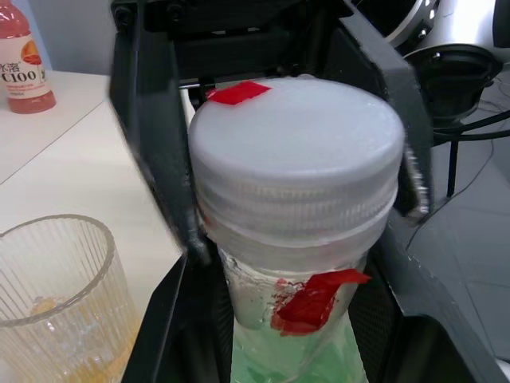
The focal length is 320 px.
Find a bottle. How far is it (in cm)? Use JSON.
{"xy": [314, 133], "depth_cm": 5.4}
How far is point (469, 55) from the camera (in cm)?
17.6
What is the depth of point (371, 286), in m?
0.062
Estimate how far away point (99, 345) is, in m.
0.166
